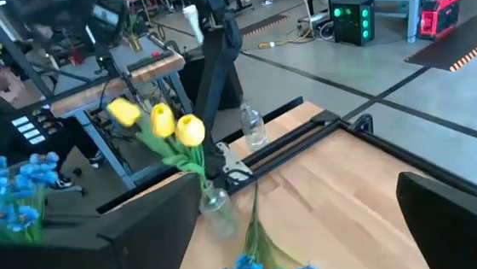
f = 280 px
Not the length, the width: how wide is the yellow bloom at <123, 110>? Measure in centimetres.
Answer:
About 5.0 cm
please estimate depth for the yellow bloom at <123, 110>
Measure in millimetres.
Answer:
About 439 mm
